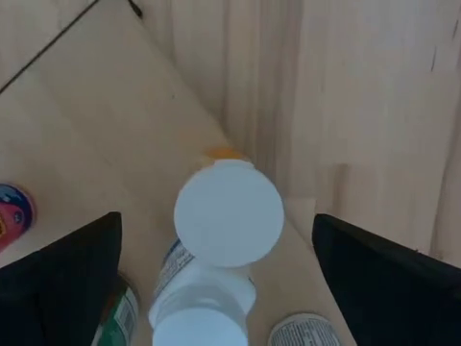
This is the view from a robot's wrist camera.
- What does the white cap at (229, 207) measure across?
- 0.044 m
